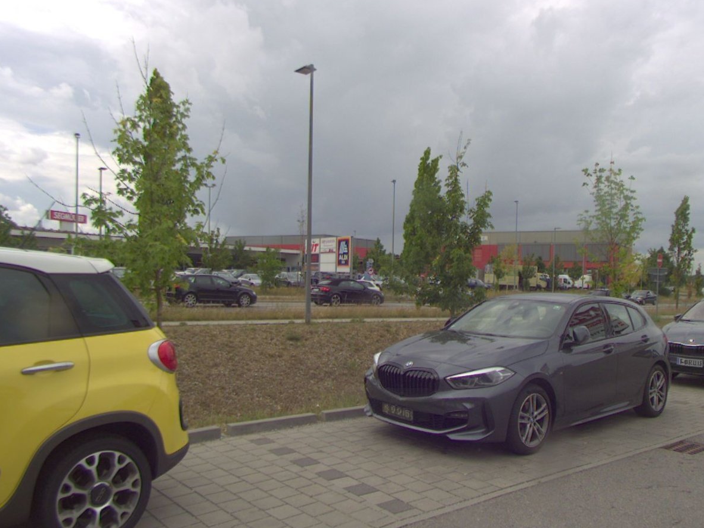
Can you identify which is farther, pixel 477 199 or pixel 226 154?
pixel 477 199

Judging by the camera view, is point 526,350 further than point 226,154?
No

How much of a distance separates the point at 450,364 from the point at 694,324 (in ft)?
20.6

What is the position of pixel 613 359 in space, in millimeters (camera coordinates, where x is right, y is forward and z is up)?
(2766, 6135, -967)

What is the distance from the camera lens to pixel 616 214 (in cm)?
1813

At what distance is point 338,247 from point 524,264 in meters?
31.0

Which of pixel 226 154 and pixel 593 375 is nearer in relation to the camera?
pixel 593 375

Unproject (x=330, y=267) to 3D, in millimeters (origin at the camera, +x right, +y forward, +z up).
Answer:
(-1721, 49428, -279)

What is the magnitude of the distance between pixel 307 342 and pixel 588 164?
1034 centimetres

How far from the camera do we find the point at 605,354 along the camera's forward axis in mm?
6100

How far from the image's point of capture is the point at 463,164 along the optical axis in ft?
46.2

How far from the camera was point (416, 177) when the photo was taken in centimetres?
2506

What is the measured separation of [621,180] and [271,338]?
1198cm

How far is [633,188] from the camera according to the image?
1837 centimetres

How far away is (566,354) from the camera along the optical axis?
5.63 meters

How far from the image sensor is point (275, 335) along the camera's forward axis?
15241 mm

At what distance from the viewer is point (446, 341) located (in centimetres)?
567

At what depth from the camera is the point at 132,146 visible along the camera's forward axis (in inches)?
378

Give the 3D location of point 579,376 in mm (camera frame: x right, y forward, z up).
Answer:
(2241, 5720, -1072)

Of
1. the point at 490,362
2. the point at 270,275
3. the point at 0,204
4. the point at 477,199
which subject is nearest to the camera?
the point at 490,362

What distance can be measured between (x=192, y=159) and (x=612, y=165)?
45.6ft

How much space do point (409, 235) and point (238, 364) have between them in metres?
12.5

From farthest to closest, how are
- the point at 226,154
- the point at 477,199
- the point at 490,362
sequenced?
1. the point at 477,199
2. the point at 226,154
3. the point at 490,362
